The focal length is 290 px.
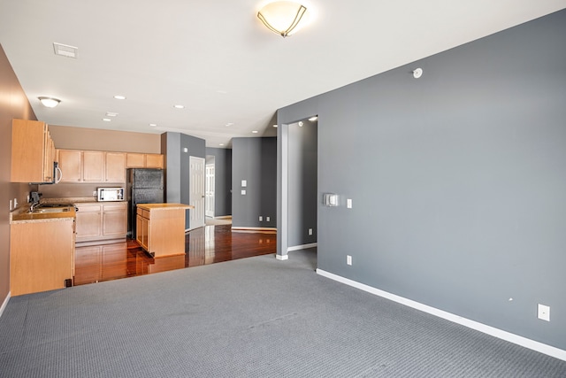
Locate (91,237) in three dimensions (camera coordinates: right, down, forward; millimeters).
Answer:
(-4239, 1077, 6512)

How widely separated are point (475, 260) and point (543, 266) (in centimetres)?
47

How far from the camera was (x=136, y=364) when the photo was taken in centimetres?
212

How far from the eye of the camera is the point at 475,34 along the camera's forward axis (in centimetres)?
256

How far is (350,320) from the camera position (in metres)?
2.84

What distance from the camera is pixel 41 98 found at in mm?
4492

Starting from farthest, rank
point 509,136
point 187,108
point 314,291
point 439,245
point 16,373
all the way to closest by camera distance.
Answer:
point 187,108 → point 314,291 → point 439,245 → point 509,136 → point 16,373

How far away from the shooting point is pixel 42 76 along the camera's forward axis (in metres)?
3.62

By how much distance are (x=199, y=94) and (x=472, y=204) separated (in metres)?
3.69

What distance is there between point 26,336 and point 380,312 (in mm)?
3246

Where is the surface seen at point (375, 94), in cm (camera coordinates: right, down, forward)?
(111, -114, 354)

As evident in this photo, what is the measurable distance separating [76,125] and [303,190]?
209 inches

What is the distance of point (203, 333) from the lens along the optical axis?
8.48ft

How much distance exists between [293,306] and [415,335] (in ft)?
3.94

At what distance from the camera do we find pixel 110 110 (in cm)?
527

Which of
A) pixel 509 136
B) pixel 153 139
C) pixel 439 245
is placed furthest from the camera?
pixel 153 139

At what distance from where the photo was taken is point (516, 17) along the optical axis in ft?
7.52

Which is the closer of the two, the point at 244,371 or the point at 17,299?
the point at 244,371

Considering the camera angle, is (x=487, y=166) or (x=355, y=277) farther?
(x=355, y=277)

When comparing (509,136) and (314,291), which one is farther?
(314,291)

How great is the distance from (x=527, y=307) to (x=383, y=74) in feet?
8.70

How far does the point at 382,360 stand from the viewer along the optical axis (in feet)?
7.18

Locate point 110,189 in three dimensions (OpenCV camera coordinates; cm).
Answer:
(-401, 0, 685)
